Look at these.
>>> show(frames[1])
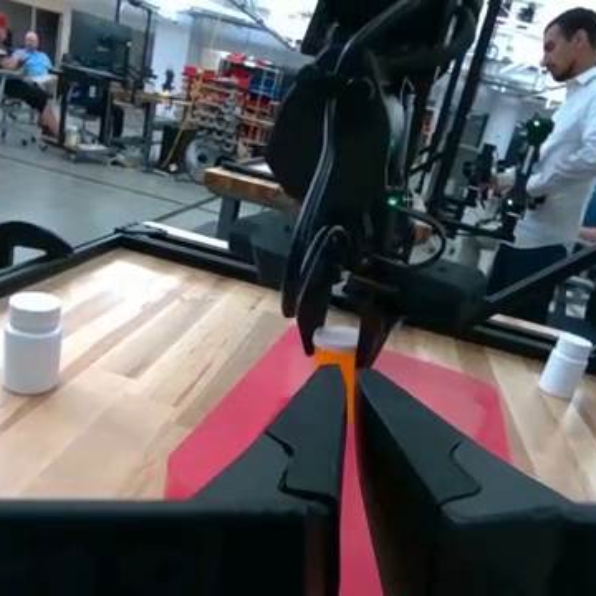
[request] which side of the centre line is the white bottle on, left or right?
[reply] left
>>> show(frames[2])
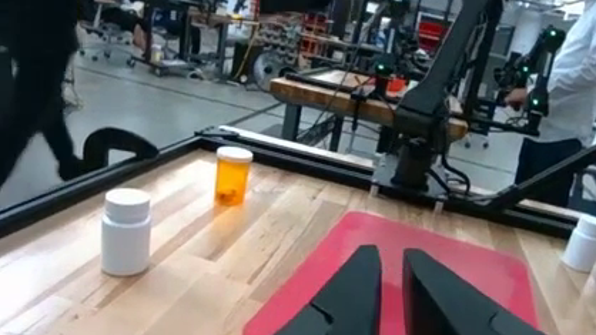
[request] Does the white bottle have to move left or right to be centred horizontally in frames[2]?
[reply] right
